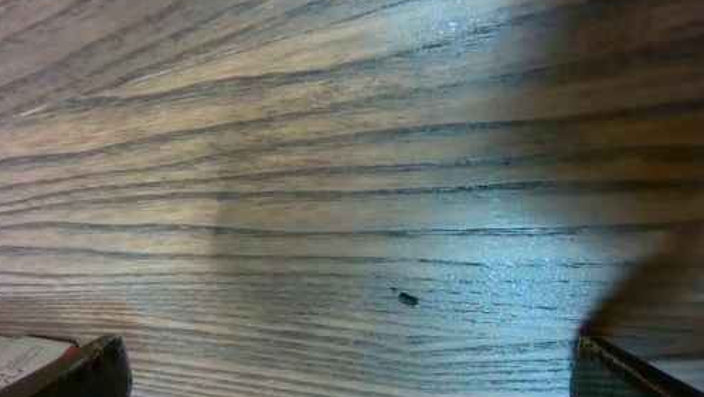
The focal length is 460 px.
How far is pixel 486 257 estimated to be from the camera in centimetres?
9.4

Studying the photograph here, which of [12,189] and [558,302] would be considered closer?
[558,302]

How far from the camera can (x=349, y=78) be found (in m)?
0.085

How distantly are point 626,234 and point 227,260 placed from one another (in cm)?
9.1

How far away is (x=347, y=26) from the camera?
0.262 ft

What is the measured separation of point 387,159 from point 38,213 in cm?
11.4

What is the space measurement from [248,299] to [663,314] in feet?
0.313

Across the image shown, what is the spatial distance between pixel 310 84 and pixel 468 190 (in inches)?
1.43

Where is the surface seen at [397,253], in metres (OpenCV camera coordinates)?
(0.010, 0.012, 0.101)

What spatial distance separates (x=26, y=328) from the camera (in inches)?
7.11

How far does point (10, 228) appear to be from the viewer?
0.488 feet

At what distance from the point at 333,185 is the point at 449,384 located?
0.060 m

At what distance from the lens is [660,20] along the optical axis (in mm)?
65

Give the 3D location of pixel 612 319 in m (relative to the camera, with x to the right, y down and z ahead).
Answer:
(0.052, 0.024, 0.091)

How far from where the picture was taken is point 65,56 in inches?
4.12

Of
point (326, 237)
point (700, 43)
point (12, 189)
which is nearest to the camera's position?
point (700, 43)

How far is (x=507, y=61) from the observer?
7.4 cm

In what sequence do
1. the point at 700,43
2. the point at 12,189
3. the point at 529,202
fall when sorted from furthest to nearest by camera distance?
the point at 12,189 > the point at 529,202 > the point at 700,43

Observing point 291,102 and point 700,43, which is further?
point 291,102

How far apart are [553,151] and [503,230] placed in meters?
0.019

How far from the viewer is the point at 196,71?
0.095 meters

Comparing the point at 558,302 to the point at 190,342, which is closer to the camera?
the point at 558,302

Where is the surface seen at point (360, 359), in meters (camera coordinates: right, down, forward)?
(0.002, 0.042, 0.122)
